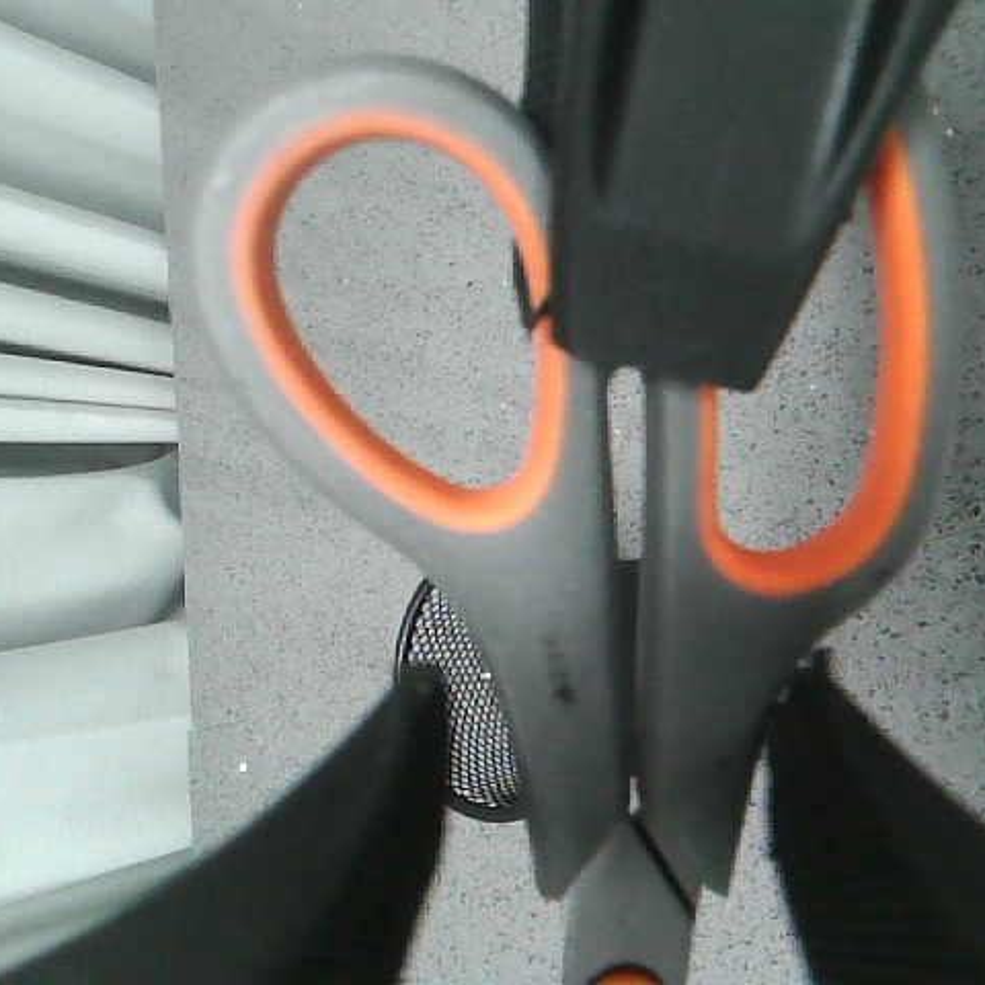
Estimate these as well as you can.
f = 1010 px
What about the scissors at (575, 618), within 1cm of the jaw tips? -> nope
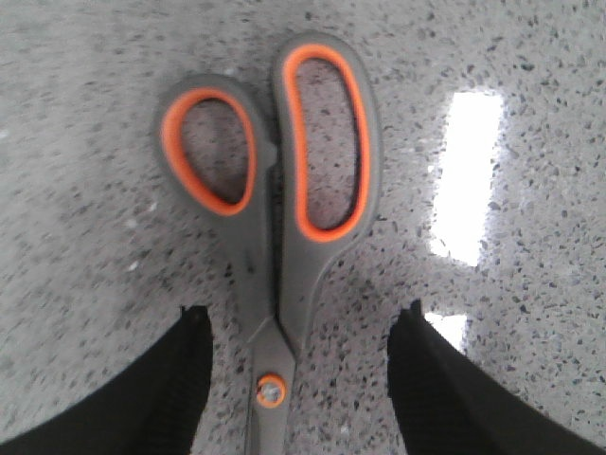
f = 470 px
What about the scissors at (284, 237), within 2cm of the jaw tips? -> nope
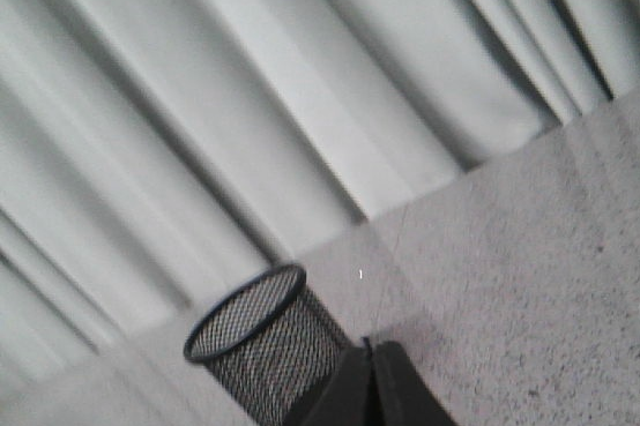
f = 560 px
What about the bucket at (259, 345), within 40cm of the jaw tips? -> yep
